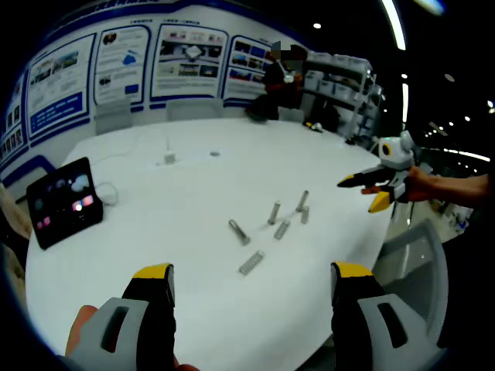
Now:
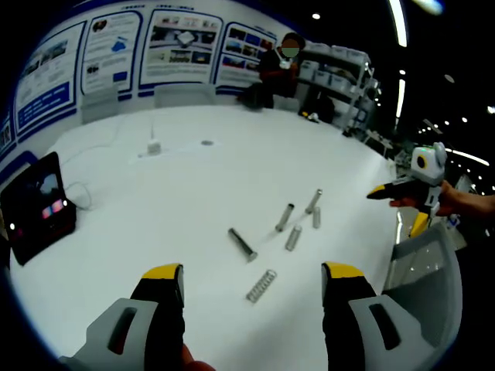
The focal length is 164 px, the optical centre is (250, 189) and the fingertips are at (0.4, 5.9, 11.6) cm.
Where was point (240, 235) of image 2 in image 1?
[238, 225]
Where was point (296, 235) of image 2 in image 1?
[284, 227]
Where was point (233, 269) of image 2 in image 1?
[229, 251]
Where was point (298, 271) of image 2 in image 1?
[285, 255]
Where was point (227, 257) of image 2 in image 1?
[226, 241]
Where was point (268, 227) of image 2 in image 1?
[262, 221]
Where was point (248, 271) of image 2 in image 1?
[242, 252]
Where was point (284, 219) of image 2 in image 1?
[273, 214]
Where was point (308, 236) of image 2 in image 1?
[296, 229]
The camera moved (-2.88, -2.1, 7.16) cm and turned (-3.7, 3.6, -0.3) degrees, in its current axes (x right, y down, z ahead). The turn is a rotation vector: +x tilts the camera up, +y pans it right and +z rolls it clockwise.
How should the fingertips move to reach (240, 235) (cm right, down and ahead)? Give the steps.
Same point in image 1: (238, 225)
Lens distortion: small
Corrected for the turn = (238, 225) rotated by (3.7, -3.6, 0.3) degrees = (228, 214)
Parallax in y = 214 - 235 = -21 px
Pixels from centre = 214 - 189 = 25 px
Depth = (focal length × move down - pixels from centre × move ahead) / parallax = (164 × (-2.1) - 25 × 7.16) / (-21) = (-344.4 - 179) / (-21) = -523.4 / (-21) = 24.9 cm
Right of the camera ≈ -1.4 cm
Down from the camera ≈ 7.2 cm
Offset = (right, down, depth) - fingertips = (-1.4, 7.2, 24.9) - (0.4, 5.9, 11.6) = (-1.8, 1.3, 13.3) cm
If I closed now, would that point be between the fingertips? no
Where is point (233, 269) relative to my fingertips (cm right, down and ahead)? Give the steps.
Same point in image 1: (229, 251)
Lens distortion: too large to triangulate
Depth by eye ≈ 20.4 cm
Right of the camera ≈ -2.3 cm
Down from the camera ≈ 10.9 cm
Offset = (right, down, depth) - fingertips = (-2.3, 10.9, 20.4) - (0.4, 5.9, 11.6) = (-2.7, 5.0, 8.8) cm
If I closed now, would that point be between the fingertips? no
